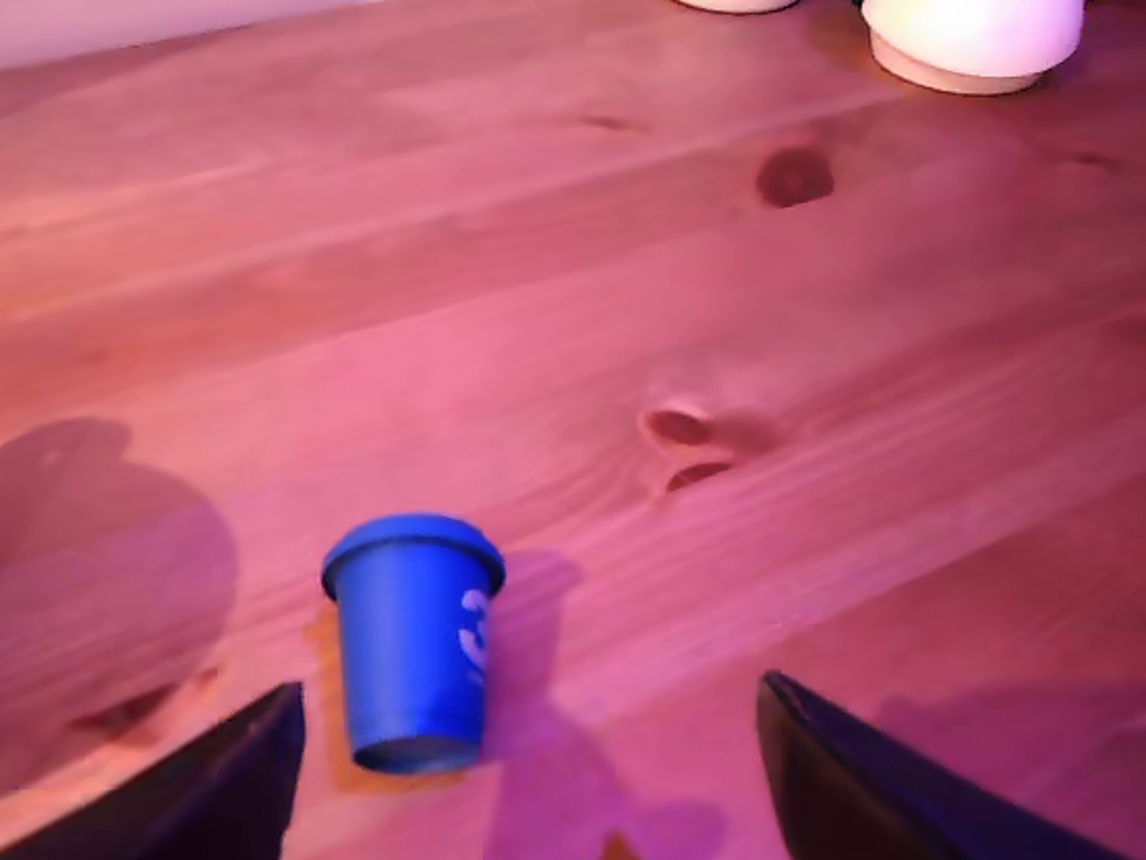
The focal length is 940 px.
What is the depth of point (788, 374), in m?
0.26
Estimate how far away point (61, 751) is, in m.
0.18
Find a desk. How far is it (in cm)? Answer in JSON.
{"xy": [896, 367], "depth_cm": 26.4}
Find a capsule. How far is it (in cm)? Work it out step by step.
Location: (413, 641)
Edges: (413, 514), (413, 774)
Size in pixels = 774 - 514 = 260 px
True size ~ 4.9 cm
Depth = focal length * true size / size in pixels = 940 * 4.9 / 260 = 17.7 cm
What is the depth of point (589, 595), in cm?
21.0
